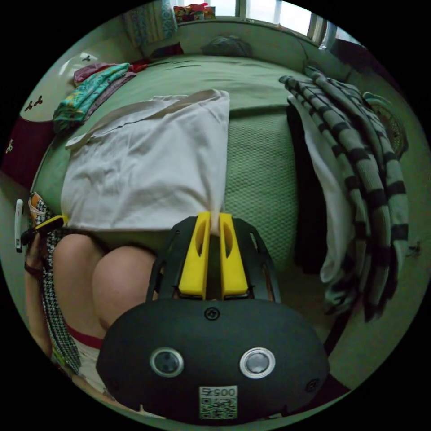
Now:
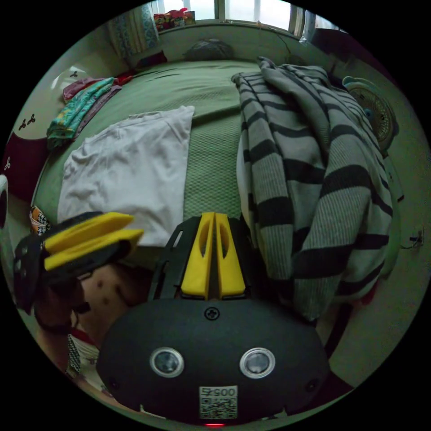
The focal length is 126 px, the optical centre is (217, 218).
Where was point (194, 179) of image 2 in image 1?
[241, 172]
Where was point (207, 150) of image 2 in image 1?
[251, 144]
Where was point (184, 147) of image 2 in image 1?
[224, 133]
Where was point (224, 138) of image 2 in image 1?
[267, 134]
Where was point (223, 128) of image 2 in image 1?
[264, 124]
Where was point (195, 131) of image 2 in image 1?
[235, 121]
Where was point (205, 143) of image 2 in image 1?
[248, 136]
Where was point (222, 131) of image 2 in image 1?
[263, 127]
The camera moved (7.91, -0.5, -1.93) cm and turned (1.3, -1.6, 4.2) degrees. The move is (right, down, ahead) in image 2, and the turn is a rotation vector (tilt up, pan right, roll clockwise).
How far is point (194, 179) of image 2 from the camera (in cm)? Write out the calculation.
Same point in image 1: (241, 172)
Lens distortion: small
With the camera's turn undone = (241, 172) rotated by (-1.3, 1.6, -4.2) degrees = (241, 173)
Disparity in x = 241 - 194 = 47 px
Pixels from centre = 241 - 217 = 24 px
Depth = (focal length * move right - pixels from centre * move ahead) / disparity = (126 * 7.91 - 24 * (-1.93)) / 47 = (996.66 - (-46.32)) / 47 = 1042.98 / 47 = 22.2 cm
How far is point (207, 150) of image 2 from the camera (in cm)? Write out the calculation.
Same point in image 1: (251, 144)
Lens distortion: too large to triangulate
Estimated depth ~ 23.0 cm
